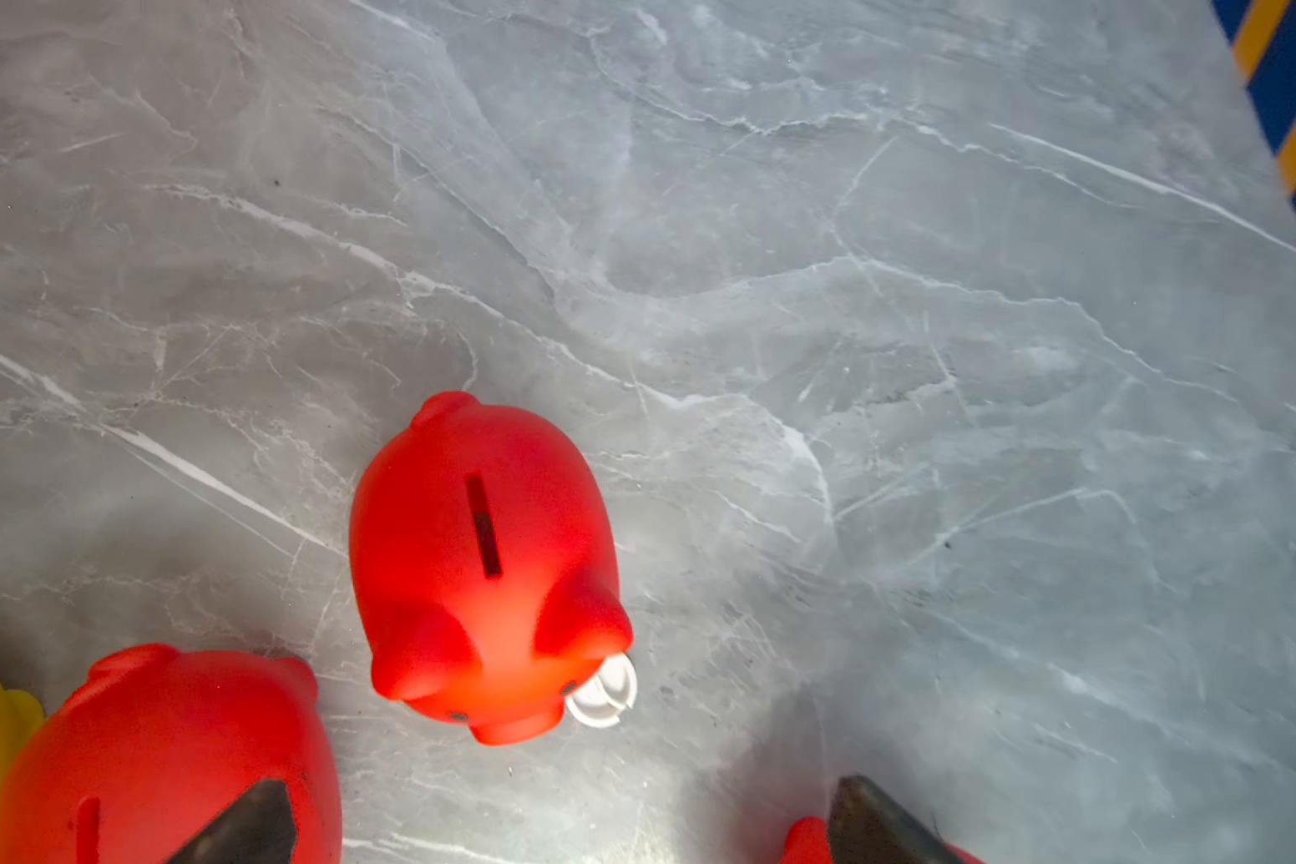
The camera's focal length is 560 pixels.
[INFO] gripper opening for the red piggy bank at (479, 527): 8.8 centimeters.
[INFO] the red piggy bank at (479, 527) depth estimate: 17.8 centimeters.
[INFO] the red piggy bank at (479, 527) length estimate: 12.3 centimeters.
